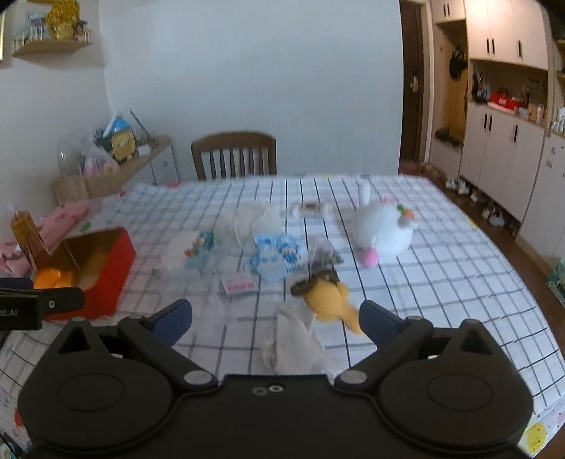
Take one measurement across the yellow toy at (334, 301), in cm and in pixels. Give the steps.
True size ≈ 5.5 cm
Endpoints: (319, 319), (348, 287)
Size in pixels = √((348 − 319)² + (319 − 287)²) = 43 px
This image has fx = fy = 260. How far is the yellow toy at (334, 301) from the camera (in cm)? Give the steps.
Depth = focal length × true size ÷ size in pixels = 260 × 5.5 ÷ 43 = 33.3 cm
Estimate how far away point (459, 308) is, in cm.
30.7
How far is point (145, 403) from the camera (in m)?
0.043
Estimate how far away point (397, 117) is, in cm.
124.0
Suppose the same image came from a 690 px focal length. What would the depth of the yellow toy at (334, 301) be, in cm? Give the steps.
Depth = focal length × true size ÷ size in pixels = 690 × 5.5 ÷ 43 = 88.3 cm
